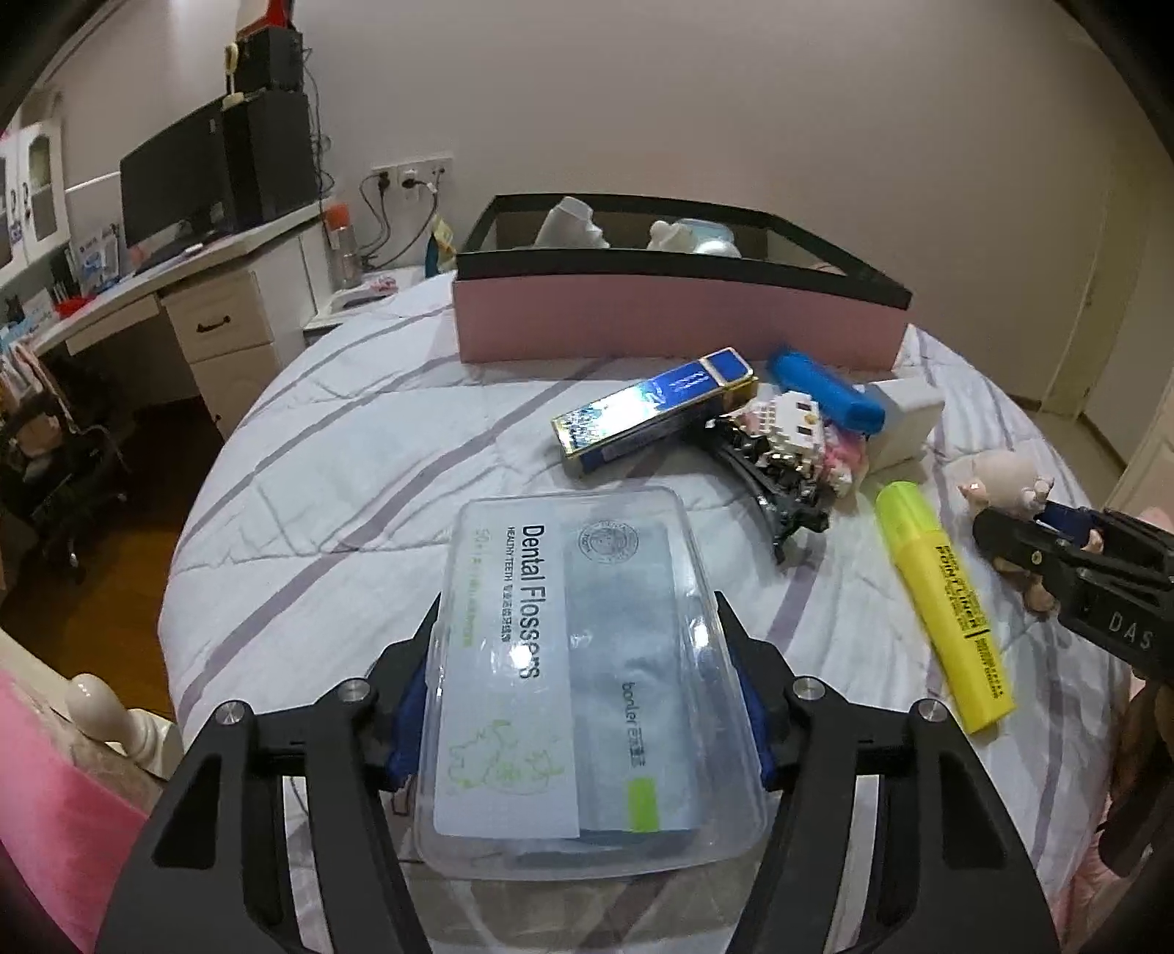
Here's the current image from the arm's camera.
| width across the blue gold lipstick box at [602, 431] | 2 cm |
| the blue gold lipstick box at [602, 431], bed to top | 3 cm |
